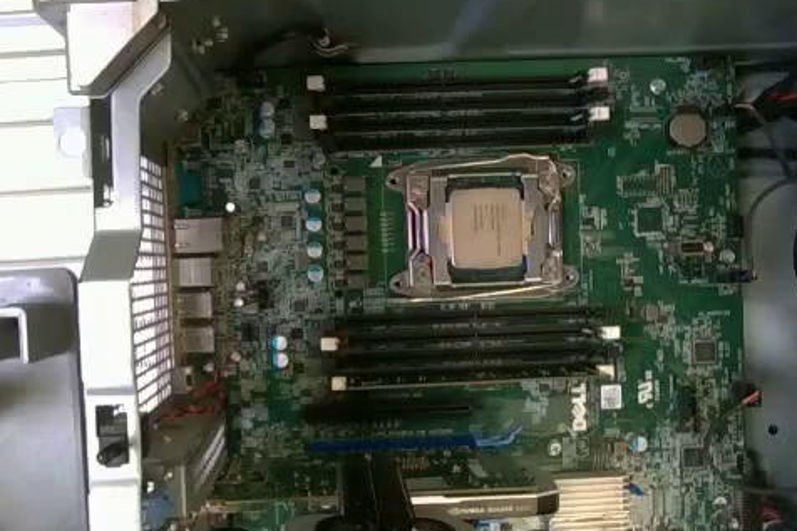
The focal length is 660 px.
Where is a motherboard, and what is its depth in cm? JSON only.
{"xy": [467, 270], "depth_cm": 35.5}
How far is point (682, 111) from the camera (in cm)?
35.5
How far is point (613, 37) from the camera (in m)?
0.331
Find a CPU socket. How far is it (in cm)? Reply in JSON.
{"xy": [483, 218], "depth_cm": 35.1}
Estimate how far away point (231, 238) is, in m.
0.358
